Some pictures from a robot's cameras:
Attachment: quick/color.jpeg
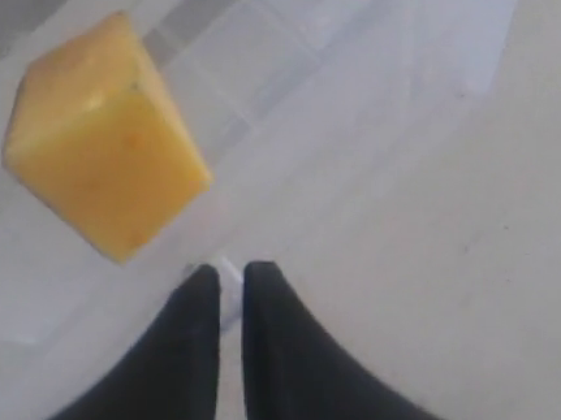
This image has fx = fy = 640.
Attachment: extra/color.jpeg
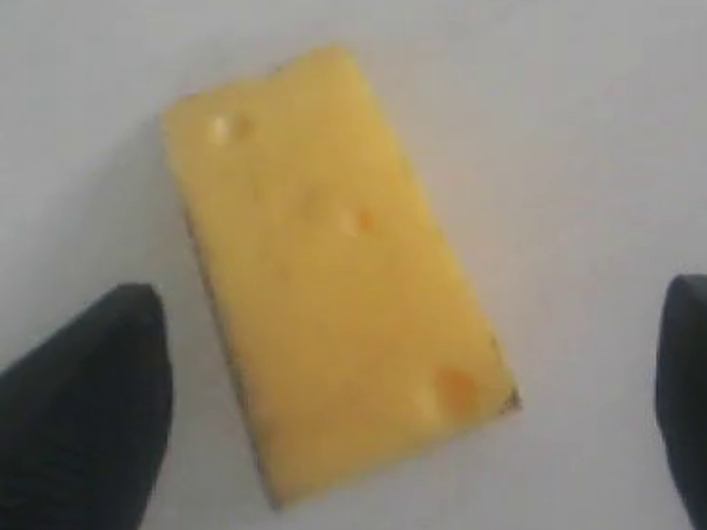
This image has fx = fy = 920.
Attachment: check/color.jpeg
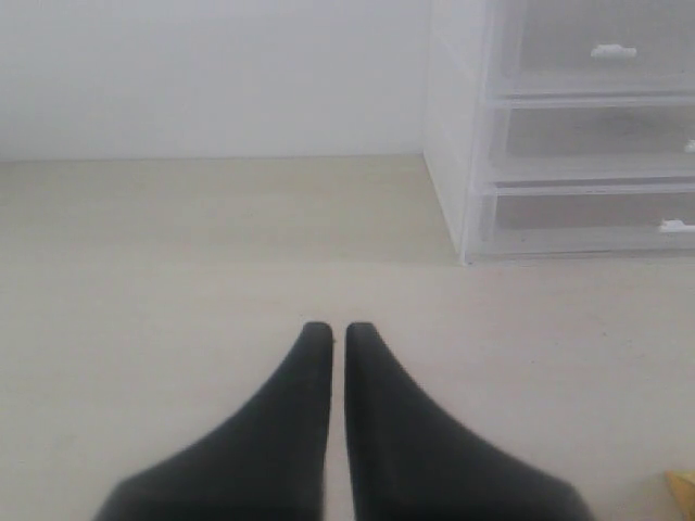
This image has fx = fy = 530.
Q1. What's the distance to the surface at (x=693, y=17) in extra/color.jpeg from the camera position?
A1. 0.159 m

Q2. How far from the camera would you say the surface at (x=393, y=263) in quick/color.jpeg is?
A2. 0.319 m

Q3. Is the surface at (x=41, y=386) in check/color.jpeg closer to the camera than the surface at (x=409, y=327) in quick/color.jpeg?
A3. nope

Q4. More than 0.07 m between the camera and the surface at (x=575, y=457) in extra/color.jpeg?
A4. yep

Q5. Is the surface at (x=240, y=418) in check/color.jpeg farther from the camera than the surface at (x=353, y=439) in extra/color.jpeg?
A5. nope

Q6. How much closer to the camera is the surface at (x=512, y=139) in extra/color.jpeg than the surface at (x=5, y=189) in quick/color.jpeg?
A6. 0.056 m

